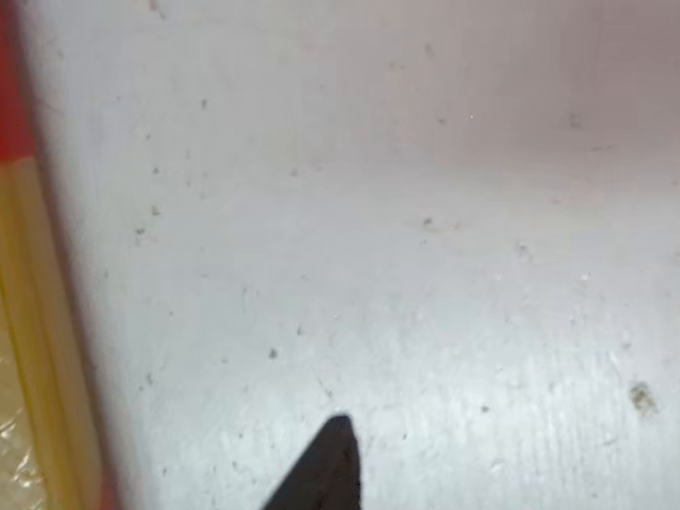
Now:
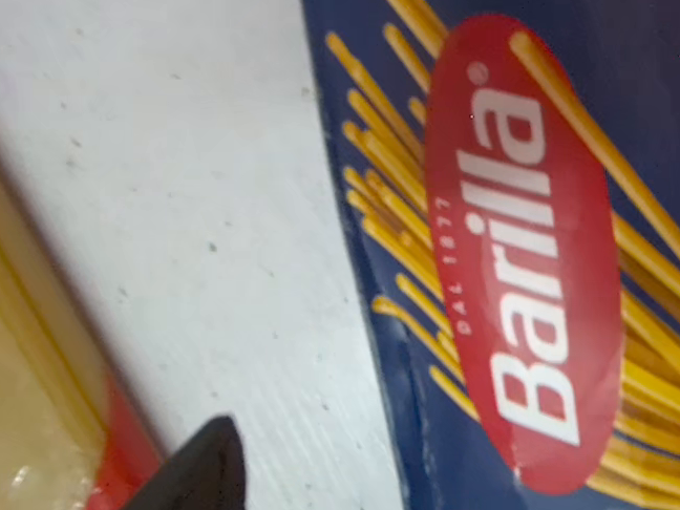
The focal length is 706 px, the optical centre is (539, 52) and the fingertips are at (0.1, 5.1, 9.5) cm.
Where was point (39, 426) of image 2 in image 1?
out of view
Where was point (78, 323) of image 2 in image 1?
[87, 406]
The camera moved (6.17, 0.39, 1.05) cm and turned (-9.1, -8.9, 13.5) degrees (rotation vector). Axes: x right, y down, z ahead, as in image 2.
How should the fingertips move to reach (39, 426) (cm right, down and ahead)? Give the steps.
Same point in image 1: out of view, so can't triangulate
Depth ≈ 18.6 cm
Right of the camera ≈ -13.2 cm
Down from the camera ≈ 9.2 cm
Offset = (right, down, depth) − fingertips = (-13.2, 9.2, 18.6) − (0.1, 5.1, 9.5) = (-13.3, 4.1, 9.1) cm
Between the fingers? no
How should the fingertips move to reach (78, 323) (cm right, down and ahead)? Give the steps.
Same point in image 1: (87, 406)
Lens distortion: small
Corrected for the turn = (87, 406) rotated by (9.1, 8.9, -13.5) degrees = (320, 326)
Shift in x = 320 − 78 = 242 px
Pixels from centre = 320 − 539 = -219 px
Depth = (focal length × move right − pixels from centre × move ahead) ÷ shift = (706 × 6.17 − (-219) × 1.05) ÷ 242 = (4356.02 − (-229.95)) ÷ 242 = 4585.97 ÷ 242 = 19.0 cm
Right of the camera ≈ -12.4 cm
Down from the camera ≈ 6.8 cm
Offset = (right, down, depth) − fingertips = (-12.4, 6.8, 19.0) − (0.1, 5.1, 9.5) = (-12.5, 1.7, 9.5) cm
Between the fingers? no
